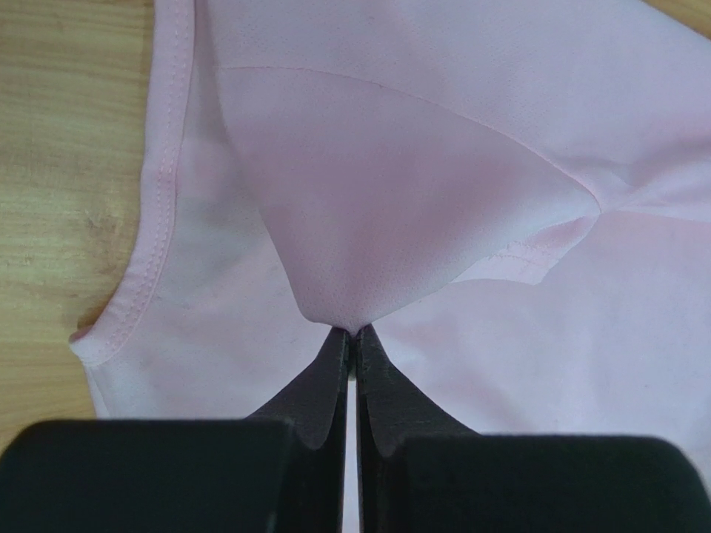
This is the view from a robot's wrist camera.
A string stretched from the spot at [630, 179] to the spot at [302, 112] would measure 7.6 inches.
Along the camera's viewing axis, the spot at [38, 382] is 8.2 inches out.
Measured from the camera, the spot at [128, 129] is 7.3 inches away.
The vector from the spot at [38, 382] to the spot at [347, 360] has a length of 6.6 inches.
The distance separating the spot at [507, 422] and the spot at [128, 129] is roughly 10.8 inches.
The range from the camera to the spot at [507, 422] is 12.3 inches.
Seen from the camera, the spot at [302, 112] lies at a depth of 7.4 inches.
